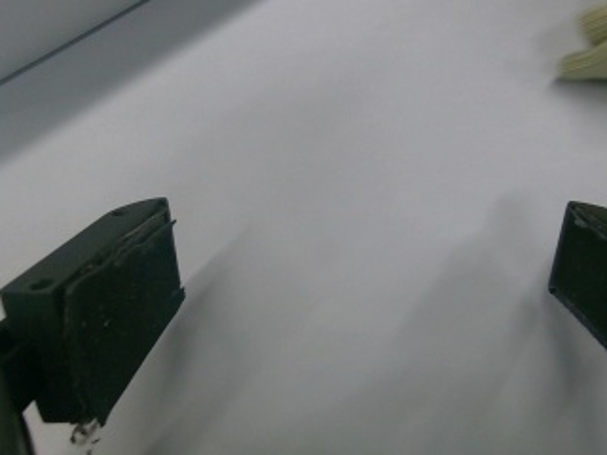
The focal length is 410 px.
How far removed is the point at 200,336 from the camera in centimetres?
10.5

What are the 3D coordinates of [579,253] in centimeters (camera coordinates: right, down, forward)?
(5.4, 0.5, 7.6)

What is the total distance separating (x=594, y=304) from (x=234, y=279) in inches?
3.25

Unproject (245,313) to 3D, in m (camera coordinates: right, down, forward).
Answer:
(-0.015, 0.022, 0.107)

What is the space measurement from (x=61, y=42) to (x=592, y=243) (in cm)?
16.5

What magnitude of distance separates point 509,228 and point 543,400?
0.145 ft

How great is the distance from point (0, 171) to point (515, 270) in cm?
15.2

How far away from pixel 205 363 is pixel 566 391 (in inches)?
3.41

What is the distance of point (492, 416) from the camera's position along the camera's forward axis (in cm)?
9.1

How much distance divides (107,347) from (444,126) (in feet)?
0.35

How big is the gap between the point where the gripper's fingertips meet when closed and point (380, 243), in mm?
3

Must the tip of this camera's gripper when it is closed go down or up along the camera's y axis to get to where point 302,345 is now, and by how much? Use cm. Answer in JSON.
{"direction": "down", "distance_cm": 2.7}

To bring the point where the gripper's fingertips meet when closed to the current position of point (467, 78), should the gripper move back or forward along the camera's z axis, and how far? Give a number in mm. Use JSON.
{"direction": "forward", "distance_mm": 20}

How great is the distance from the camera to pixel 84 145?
13.3 centimetres

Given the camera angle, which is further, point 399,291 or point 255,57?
point 255,57

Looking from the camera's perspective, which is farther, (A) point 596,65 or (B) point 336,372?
(A) point 596,65

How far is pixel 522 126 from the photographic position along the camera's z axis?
0.12 metres

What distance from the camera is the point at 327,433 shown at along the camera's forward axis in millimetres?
94

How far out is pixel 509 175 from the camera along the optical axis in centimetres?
11.6

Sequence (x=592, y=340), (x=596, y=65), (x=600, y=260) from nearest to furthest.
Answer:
(x=600, y=260), (x=592, y=340), (x=596, y=65)

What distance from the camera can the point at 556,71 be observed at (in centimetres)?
12.9

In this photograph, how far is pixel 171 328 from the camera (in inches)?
4.20

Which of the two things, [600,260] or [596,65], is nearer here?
[600,260]

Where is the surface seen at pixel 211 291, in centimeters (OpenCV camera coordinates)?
(-2.4, 1.7, 11.0)

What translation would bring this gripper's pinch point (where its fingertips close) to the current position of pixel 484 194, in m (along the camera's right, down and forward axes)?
(0.033, -0.012, 0.004)

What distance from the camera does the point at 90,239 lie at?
0.237 ft

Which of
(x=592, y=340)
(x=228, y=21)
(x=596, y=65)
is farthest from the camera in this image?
(x=228, y=21)
